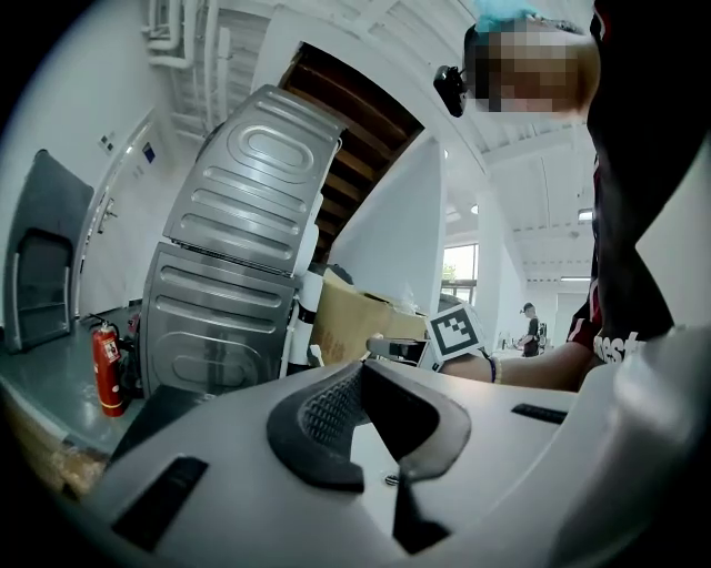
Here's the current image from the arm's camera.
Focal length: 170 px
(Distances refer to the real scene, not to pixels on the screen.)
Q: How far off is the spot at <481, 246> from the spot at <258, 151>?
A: The Euclidean distance from the spot at <258, 151> to the spot at <481, 246> measures 2.012 metres.
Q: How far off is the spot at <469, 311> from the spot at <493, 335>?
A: The Euclidean distance from the spot at <493, 335> to the spot at <469, 311> measures 1.603 metres.
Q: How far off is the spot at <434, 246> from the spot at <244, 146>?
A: The Euclidean distance from the spot at <244, 146> to the spot at <434, 246> measures 1.154 metres.
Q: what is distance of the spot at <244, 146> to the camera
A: The spot at <244, 146> lies at roughly 0.448 metres from the camera.
